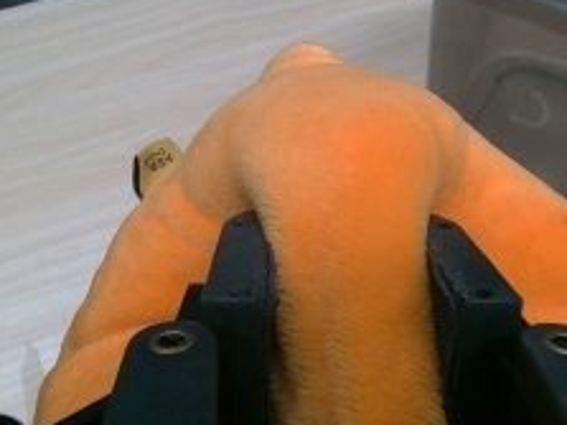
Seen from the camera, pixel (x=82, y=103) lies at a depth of 35.6 cm.
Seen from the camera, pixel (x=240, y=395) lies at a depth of 7.6 cm.
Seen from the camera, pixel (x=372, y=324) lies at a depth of 8.8 cm.
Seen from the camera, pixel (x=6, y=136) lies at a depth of 34.3 cm.
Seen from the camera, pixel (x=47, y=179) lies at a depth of 32.0 cm.
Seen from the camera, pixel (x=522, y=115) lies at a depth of 23.2 cm.
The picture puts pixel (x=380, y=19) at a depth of 38.9 cm.
